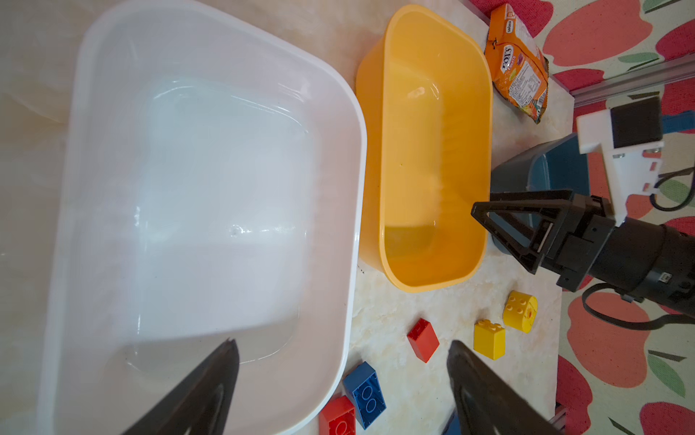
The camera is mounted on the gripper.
If the yellow tub at (423,83) moves right, does it get farther from the gripper? Reply YES or NO.

YES

Which vertical direction in the frame gets the white tub at (211,206) over to the yellow tub at (423,83)?

up

are the fingers sitting to the left of the white tub at (211,206)? Reply YES or NO.

NO

